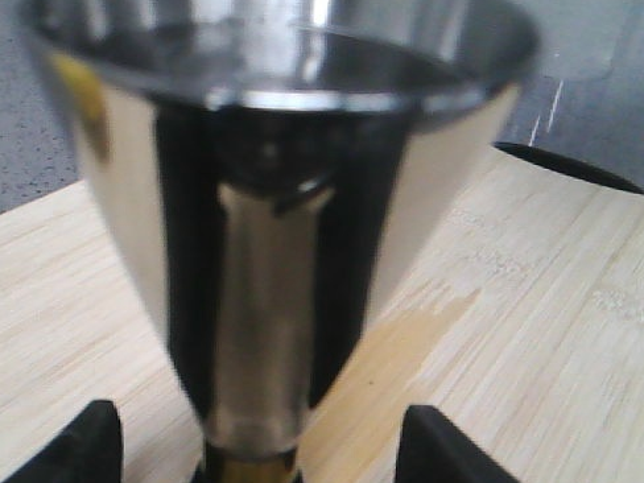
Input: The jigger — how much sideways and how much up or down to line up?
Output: Right 0.002 m, up 0.061 m.
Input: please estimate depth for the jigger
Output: Approx. 0.069 m.
